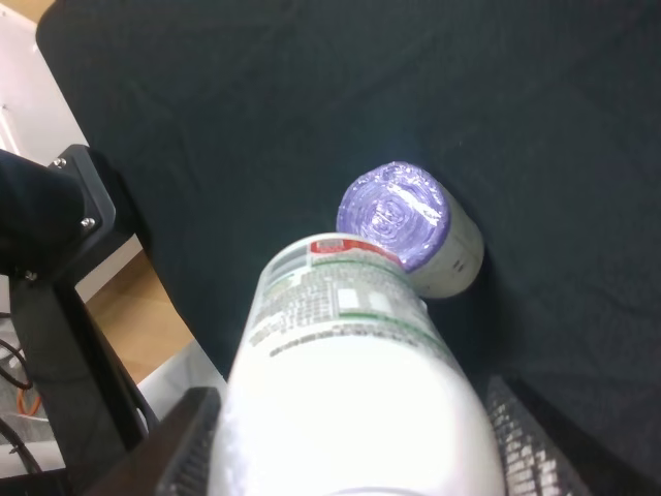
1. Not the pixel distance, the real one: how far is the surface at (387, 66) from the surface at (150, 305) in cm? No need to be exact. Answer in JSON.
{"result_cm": 118}
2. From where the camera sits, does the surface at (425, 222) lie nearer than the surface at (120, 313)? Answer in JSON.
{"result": true}
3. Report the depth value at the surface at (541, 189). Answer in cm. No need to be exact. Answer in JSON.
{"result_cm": 43}
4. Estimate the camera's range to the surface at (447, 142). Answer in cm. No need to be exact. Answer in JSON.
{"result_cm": 46}
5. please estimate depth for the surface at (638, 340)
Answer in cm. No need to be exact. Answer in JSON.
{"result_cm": 39}
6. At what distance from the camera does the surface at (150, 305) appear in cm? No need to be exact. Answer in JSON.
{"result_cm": 154}
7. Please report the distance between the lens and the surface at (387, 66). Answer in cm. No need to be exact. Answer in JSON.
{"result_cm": 49}
